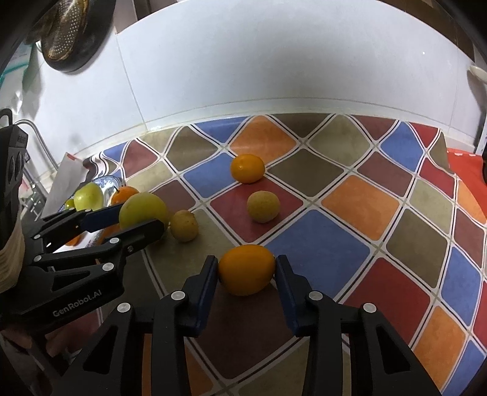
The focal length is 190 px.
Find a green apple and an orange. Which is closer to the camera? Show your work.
Green apple: at (88, 197), depth ~ 18.8 cm
Orange: at (246, 268), depth ~ 10.5 cm
Depths: 10.5 < 18.8
Closer to the camera: orange
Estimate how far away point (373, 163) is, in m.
0.201
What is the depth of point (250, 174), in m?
0.191
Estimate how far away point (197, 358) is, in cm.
9.4
